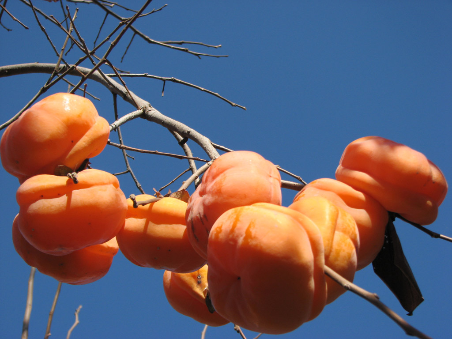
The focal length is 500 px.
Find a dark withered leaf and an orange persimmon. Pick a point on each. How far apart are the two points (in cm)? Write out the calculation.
Dark withered leaf: pixel (397, 271), depth ~ 34.7 cm
Orange persimmon: pixel (266, 268), depth ~ 26.6 cm
Difference across the image ~ 9.8 cm
Depth difference = 34.7 - 26.6 = 8.1 cm
Distance = sqrt(difference across the image**2 + depth difference**2) = sqrt(9.8**2 + 8.1**2) = 12.7 cm
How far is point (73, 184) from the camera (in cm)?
33.8
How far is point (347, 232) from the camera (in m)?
0.304
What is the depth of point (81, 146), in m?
0.355
